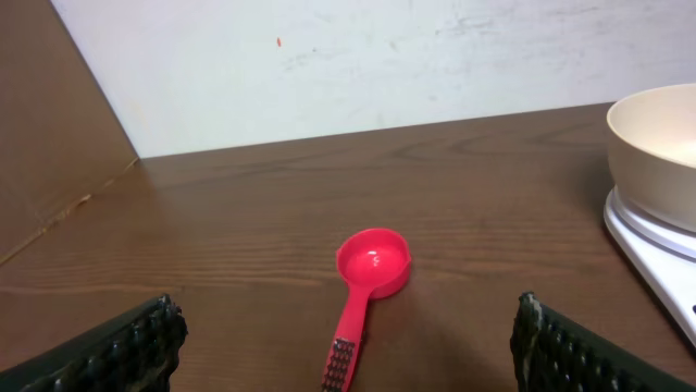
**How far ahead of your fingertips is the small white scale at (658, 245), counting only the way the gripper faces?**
The small white scale is 155 mm ahead.

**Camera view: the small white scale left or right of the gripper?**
Right, I think.

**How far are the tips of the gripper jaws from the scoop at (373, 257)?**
About 238 mm straight-line.

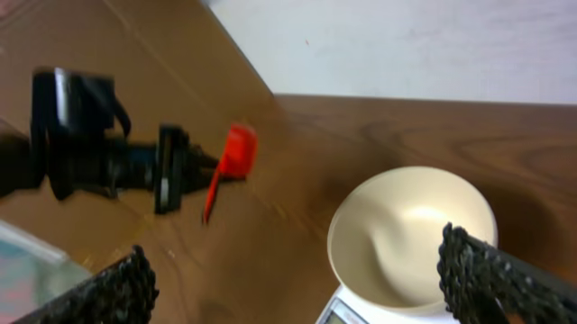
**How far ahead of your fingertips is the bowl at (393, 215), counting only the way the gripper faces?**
The bowl is 249 mm ahead.

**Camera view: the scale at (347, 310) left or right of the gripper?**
Right, I think.

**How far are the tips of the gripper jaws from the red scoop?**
About 252 mm straight-line.

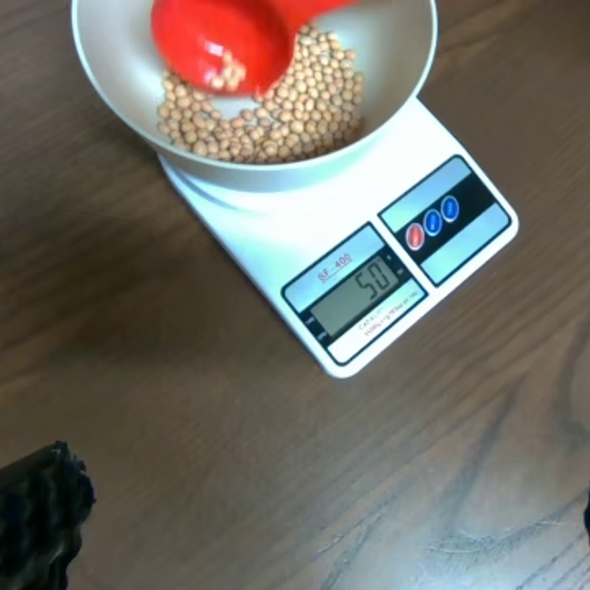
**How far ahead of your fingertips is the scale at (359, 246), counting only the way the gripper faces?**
The scale is 215 mm ahead.

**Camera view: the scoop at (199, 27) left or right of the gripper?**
Left, I think.

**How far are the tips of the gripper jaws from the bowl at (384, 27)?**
About 265 mm straight-line.

